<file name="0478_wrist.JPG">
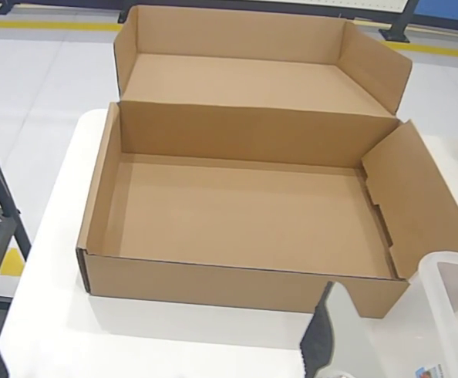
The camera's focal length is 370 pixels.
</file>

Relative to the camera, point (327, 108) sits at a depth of 19.5 inches.
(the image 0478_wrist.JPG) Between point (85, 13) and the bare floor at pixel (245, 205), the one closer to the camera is the bare floor at pixel (245, 205).
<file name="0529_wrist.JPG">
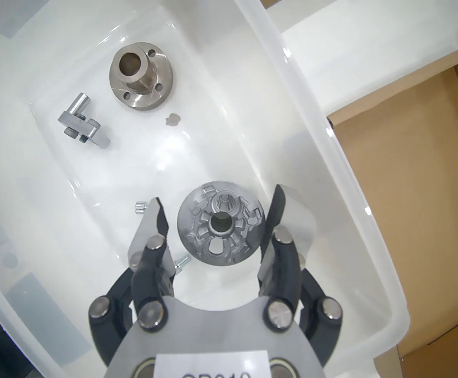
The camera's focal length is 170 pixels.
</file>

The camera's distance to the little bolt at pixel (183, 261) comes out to 7.3 inches.
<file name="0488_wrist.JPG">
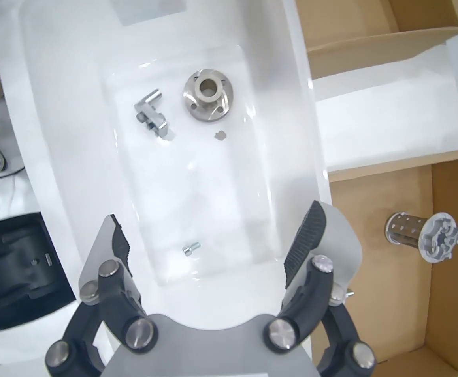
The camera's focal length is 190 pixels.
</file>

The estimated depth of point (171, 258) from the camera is 9.5 inches.
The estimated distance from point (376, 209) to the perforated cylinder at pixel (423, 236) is 2.5 inches.
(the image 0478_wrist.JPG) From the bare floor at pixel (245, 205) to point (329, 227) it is 3.5 inches.
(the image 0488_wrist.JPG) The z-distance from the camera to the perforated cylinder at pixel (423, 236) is 7.9 inches.
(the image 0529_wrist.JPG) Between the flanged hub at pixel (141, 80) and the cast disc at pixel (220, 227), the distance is 5.4 inches.
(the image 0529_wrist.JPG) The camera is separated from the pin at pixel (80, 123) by 5.9 inches.
